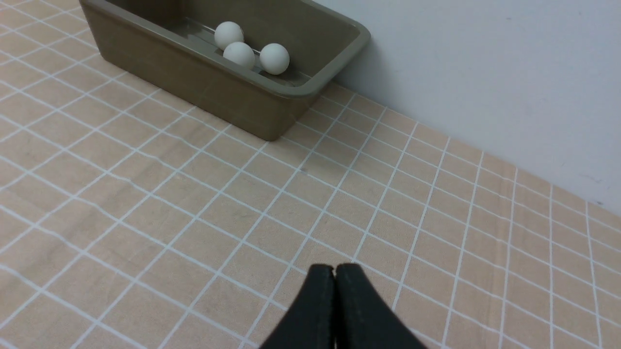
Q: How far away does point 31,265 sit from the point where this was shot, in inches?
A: 13.1 inches.
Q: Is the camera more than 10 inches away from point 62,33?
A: Yes.
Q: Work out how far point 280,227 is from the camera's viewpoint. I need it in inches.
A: 16.4 inches.
